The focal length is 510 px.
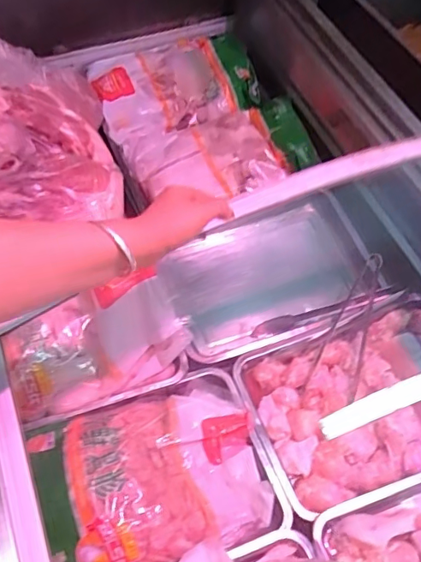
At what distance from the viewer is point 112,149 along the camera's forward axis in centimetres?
116.2

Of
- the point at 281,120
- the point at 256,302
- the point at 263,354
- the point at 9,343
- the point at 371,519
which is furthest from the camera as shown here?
the point at 281,120

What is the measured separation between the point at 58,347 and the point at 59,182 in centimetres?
29.8

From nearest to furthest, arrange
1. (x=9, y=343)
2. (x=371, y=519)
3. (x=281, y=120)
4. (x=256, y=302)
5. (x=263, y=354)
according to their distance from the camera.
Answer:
(x=371, y=519), (x=9, y=343), (x=263, y=354), (x=256, y=302), (x=281, y=120)

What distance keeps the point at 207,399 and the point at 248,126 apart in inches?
25.89

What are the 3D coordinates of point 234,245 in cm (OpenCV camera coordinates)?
(4.6, -6.7, 102.4)

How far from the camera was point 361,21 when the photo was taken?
1.386 m

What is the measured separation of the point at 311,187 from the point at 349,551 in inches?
19.82

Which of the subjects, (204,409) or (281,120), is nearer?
(204,409)

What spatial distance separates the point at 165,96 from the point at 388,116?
19.88 inches

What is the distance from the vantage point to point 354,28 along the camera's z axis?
1396mm

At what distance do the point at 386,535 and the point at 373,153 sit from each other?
1.698 feet

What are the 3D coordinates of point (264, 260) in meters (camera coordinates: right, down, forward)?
(0.106, -0.038, 1.019)

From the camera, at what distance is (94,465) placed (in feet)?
2.273

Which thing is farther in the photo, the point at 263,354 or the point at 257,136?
the point at 257,136

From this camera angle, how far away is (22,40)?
1.228m

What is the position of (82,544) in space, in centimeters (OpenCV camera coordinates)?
(-17.0, 35.0, 64.0)

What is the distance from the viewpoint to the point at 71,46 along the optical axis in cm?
127.5

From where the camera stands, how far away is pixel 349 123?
3.958 feet

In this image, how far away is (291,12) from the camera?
1157 mm

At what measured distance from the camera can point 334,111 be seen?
3.870 ft
